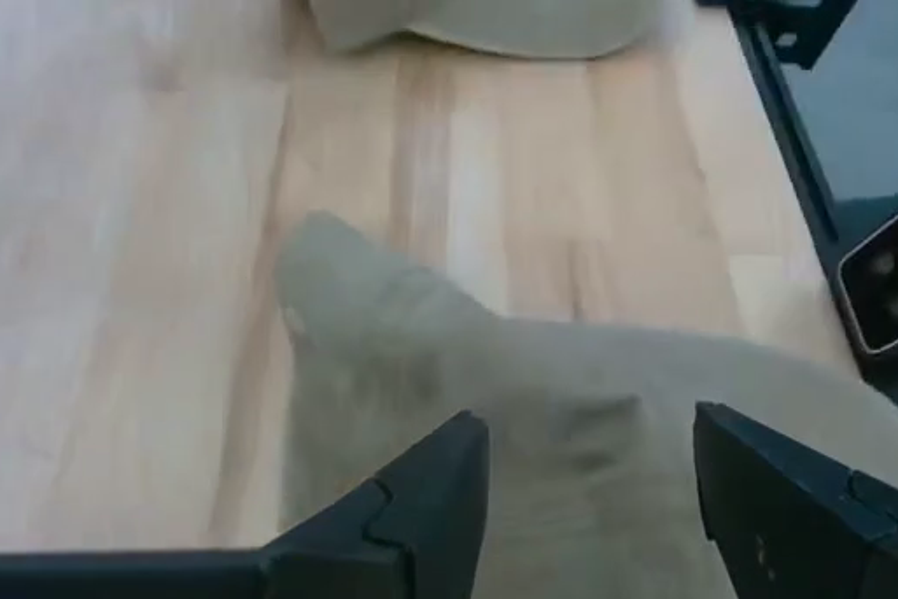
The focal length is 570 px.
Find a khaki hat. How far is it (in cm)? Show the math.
Position in the image: (543, 28)
Opposite edges: (319, 29), (652, 29)
Size in the image = 652 − 319 = 333 px
Real size ≈ 16.2 cm
Depth = focal length × real size / size in the image = 570 × 16.2 / 333 = 27.7 cm
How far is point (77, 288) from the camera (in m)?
0.197
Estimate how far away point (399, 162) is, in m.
0.246
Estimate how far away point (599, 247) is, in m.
0.239
